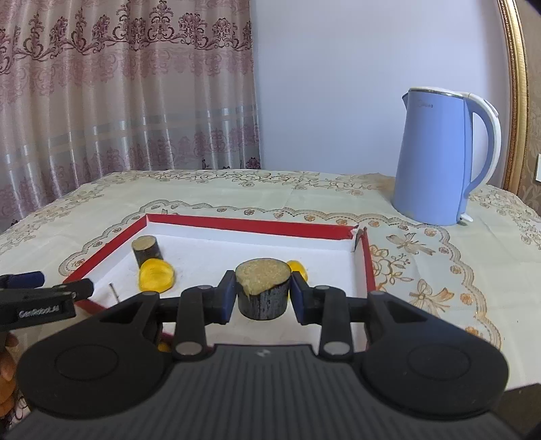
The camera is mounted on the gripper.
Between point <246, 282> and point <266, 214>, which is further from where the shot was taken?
Point <266, 214>.
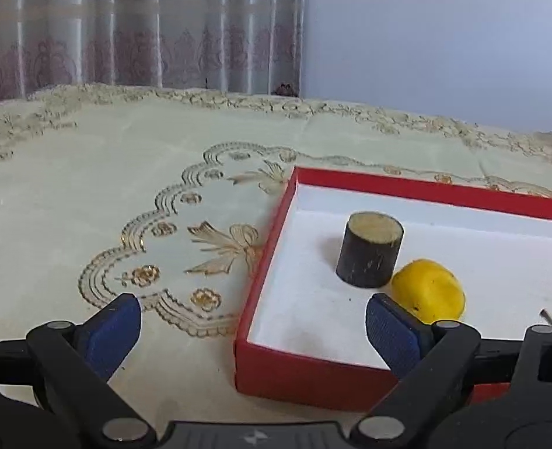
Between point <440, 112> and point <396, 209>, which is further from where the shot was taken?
Point <440, 112>.
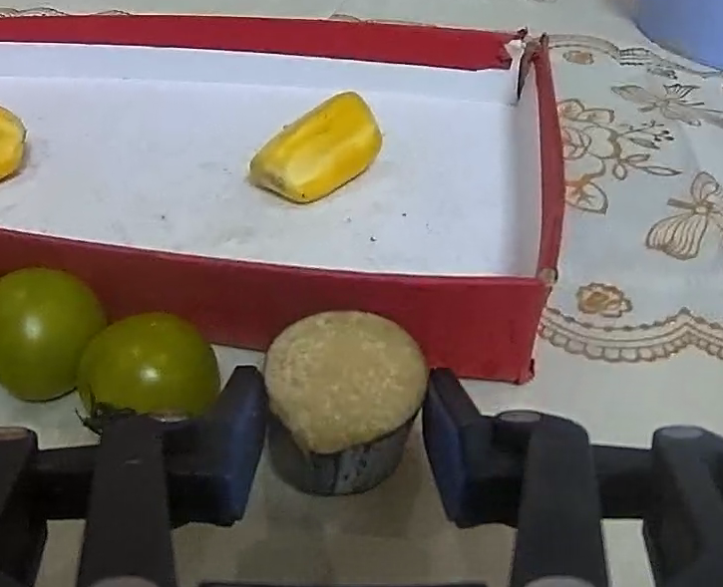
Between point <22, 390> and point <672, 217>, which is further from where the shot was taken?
Point <672, 217>.
